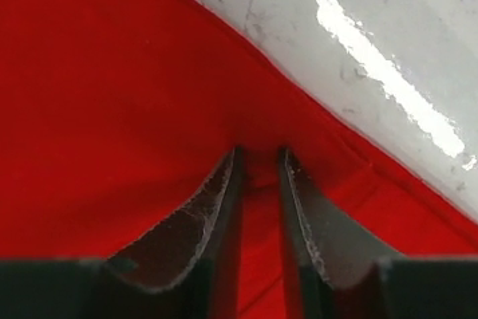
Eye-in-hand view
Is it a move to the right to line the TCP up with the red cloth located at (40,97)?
no
